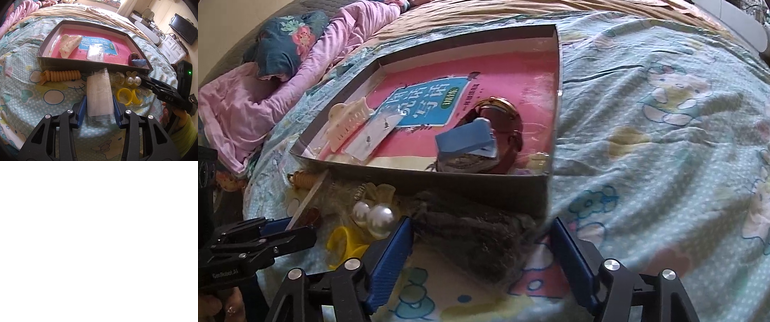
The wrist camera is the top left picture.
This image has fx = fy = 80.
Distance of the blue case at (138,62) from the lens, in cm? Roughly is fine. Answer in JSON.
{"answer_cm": 19}
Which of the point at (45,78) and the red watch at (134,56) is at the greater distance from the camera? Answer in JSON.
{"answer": "red watch at (134,56)"}
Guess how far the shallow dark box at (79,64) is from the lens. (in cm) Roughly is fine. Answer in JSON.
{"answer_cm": 13}
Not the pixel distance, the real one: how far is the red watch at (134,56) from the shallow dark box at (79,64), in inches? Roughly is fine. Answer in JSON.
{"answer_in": 7}
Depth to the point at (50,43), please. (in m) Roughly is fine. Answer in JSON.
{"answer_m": 0.15}
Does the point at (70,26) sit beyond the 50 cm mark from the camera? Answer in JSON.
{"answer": false}
